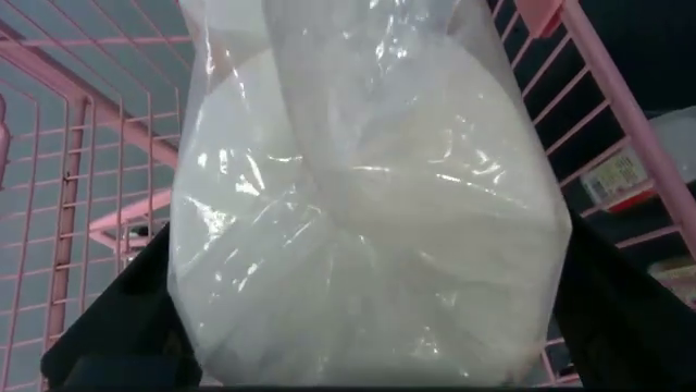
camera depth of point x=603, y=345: 81 mm
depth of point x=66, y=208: 283 mm
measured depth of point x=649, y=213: 360 mm
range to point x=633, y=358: 73 mm
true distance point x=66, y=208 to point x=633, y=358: 352 mm
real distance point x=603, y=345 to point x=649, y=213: 373 mm
